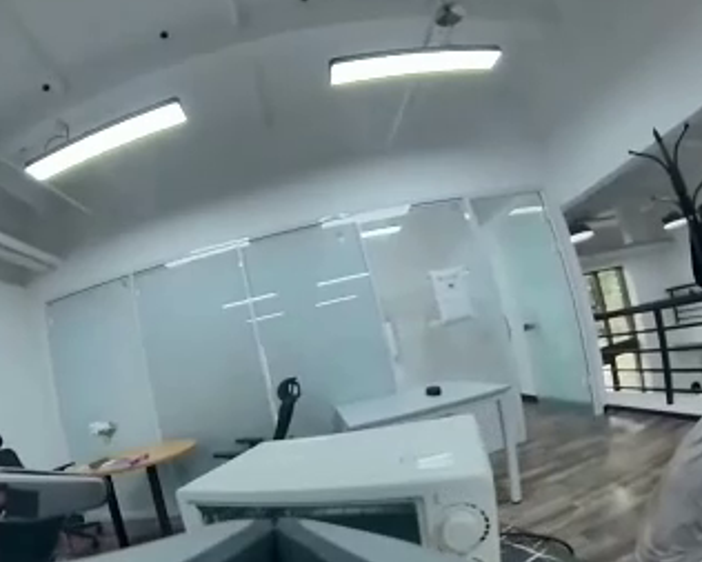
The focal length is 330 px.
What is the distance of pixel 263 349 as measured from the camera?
9.127 ft

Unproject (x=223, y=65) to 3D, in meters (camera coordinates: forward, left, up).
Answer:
(2.513, 0.959, 1.843)

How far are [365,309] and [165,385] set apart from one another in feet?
6.379

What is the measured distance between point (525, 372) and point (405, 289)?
4.710 feet

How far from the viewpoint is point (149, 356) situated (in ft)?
8.617

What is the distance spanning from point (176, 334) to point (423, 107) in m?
3.452

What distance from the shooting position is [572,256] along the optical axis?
11.164 feet

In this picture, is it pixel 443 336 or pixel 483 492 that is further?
pixel 443 336

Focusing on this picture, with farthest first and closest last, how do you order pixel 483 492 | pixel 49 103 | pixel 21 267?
1. pixel 21 267
2. pixel 49 103
3. pixel 483 492

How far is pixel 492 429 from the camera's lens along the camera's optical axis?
2.841 meters

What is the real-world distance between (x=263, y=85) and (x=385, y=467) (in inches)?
130.42

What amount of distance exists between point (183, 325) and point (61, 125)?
6.958 feet

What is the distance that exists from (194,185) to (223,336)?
5.157ft

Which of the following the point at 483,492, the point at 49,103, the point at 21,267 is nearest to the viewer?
the point at 483,492

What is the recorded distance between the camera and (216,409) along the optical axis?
2587 mm

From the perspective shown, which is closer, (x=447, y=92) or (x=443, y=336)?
(x=443, y=336)

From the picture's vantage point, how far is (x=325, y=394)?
2756 mm

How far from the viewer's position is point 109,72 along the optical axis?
2175mm

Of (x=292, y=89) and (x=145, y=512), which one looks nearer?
(x=145, y=512)

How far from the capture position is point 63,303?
8.662ft

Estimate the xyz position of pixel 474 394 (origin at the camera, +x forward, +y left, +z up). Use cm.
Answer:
(197.7, -77.6, -66.3)

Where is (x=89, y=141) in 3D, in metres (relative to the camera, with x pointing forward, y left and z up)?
(1.762, 1.630, 1.017)

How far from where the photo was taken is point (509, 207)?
11.463 ft
